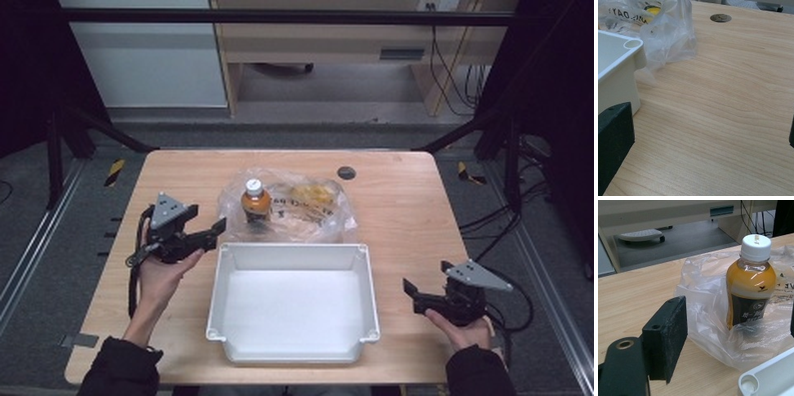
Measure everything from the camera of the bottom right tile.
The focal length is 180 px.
distance from the bottle at pixel (750,281) to pixel (664,228) is roughly 85.9 inches
Of pixel (664,228) and the bottle at pixel (750,281), the one in front from the camera's view is the bottle at pixel (750,281).
For pixel (732,318) versus pixel (751,239), the deeper object is pixel (732,318).
From the viewpoint of this photo, pixel (637,327) is 12.5 inches away.
